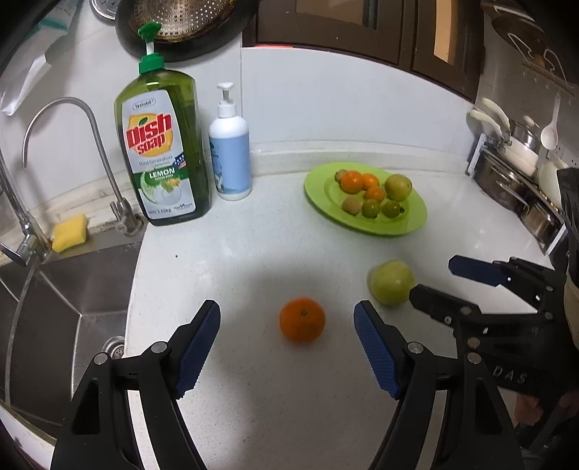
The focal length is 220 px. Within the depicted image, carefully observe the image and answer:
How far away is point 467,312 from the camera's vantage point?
8.8cm

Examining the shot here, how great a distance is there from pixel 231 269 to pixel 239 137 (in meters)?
0.18

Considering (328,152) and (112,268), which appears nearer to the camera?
(112,268)

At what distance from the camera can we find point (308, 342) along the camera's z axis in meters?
0.20

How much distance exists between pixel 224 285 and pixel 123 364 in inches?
7.01

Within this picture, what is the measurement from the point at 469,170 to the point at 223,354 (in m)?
0.84

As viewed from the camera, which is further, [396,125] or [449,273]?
[396,125]

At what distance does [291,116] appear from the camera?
36.0 cm

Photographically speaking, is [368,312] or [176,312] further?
[176,312]

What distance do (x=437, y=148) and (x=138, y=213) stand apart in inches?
29.15

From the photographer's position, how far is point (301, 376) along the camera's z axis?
0.17 metres

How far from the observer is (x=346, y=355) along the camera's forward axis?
18.5cm

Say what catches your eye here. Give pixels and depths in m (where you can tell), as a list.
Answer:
- big dish soap bottle (165, 144): 0.219 m
- white-and-blue pump bottle (232, 151): 0.288 m
- loose orange (302, 319): 0.177 m
- steel sink (62, 300)
- green plate (409, 223): 0.307 m

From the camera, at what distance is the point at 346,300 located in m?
0.23

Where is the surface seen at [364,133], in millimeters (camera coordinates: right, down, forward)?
(167, -241, 417)

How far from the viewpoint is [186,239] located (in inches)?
11.31

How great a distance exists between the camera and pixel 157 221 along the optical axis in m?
0.29

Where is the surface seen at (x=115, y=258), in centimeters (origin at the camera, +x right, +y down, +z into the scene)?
(-30.0, 2.3, 30.5)
